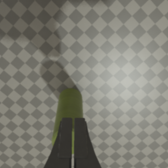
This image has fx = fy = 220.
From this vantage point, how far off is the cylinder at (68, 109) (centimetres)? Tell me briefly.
The camera is 15.0 centimeters from the cylinder at (68, 109).
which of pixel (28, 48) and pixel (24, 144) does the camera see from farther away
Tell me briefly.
Pixel (24, 144) is the more distant one.
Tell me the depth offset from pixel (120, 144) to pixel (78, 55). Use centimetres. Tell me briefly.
Something like -3.6 centimeters.
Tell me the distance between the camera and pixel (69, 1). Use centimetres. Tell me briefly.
15.6 centimeters, roughly.
